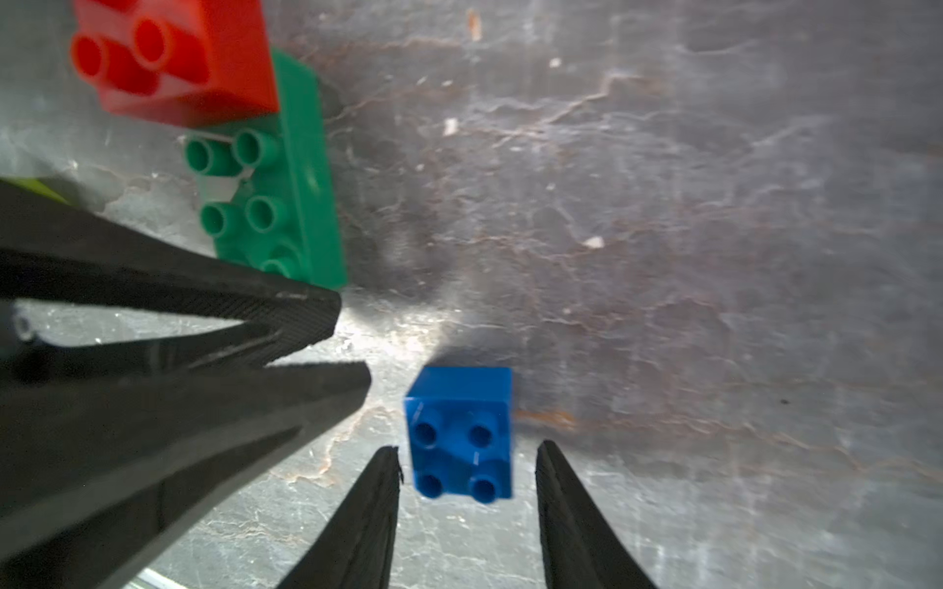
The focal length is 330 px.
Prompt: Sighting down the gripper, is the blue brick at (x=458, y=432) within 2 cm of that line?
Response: yep

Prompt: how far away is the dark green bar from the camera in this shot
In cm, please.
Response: 9.3 cm

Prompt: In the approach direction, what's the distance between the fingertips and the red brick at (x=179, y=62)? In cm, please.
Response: 1.6 cm

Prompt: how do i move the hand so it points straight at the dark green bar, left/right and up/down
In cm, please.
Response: 4.7 cm to the left / 7.2 cm up

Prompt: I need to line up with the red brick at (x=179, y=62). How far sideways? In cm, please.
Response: 5.9 cm to the left

